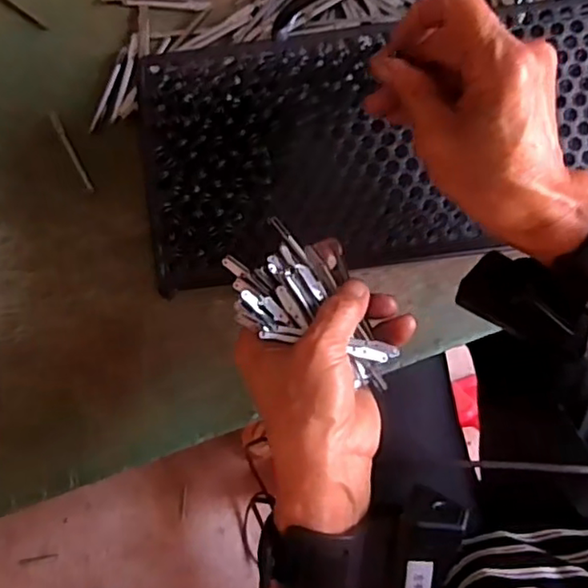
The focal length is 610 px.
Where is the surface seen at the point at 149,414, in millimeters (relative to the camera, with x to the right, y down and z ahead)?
(-103, 86, 426)

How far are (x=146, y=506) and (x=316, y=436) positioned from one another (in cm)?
80.6

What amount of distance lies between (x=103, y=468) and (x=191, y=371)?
0.298 feet

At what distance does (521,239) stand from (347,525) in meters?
0.161

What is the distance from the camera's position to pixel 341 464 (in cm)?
28.7

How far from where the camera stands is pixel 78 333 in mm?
430

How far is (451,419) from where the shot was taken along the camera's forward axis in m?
0.511

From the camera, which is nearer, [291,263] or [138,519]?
[291,263]

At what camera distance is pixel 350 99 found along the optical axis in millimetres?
363

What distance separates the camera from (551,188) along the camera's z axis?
0.968 ft

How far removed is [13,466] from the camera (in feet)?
1.375

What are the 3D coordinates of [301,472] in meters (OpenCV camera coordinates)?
(0.003, 0.083, 0.281)

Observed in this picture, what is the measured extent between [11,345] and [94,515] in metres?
0.660

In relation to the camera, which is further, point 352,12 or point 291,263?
point 352,12

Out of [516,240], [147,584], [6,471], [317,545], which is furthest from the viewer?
[147,584]

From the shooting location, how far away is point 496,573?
1.243ft

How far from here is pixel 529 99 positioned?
27.2cm

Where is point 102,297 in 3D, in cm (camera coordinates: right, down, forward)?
(-13.9, 0.3, 43.5)

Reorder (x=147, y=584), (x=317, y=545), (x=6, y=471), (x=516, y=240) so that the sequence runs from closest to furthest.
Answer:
1. (x=317, y=545)
2. (x=516, y=240)
3. (x=6, y=471)
4. (x=147, y=584)

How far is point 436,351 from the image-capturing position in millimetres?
428

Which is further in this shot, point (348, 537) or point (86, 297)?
point (86, 297)

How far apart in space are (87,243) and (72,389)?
0.105 meters

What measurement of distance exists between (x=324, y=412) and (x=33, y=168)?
30.0 cm
